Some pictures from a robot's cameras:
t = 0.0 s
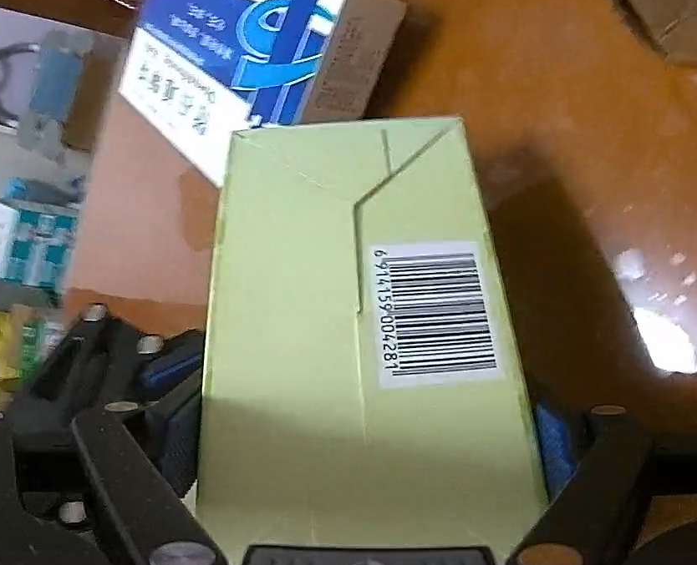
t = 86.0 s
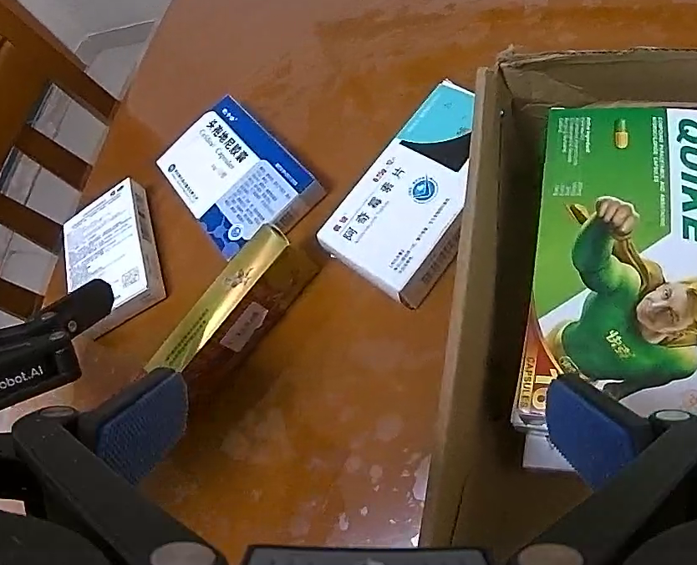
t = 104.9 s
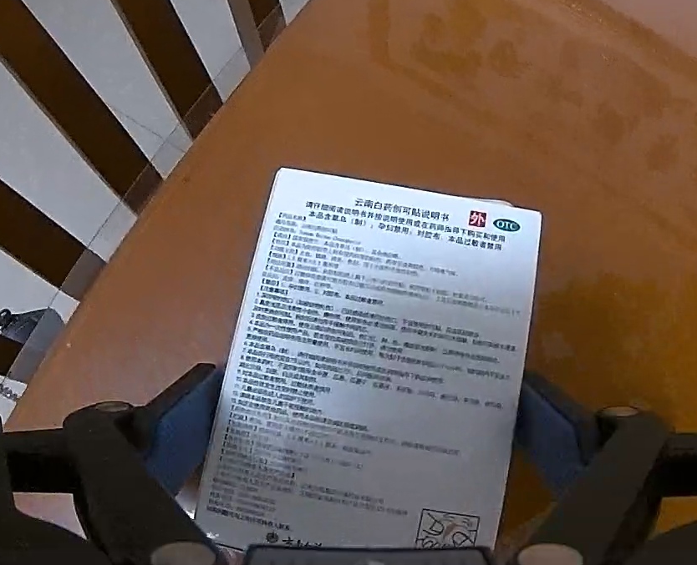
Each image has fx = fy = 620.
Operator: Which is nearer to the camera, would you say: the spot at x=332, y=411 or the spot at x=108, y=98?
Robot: spot at x=332, y=411
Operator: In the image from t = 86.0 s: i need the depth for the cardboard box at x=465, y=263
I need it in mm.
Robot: 203
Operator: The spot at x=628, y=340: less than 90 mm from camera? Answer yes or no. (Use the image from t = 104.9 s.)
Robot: no
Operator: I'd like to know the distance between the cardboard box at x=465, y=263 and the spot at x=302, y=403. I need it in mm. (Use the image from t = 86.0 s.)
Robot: 157
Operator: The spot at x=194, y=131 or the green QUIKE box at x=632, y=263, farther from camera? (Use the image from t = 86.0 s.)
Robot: spot at x=194, y=131
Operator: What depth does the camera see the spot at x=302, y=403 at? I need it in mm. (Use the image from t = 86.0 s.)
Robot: 328
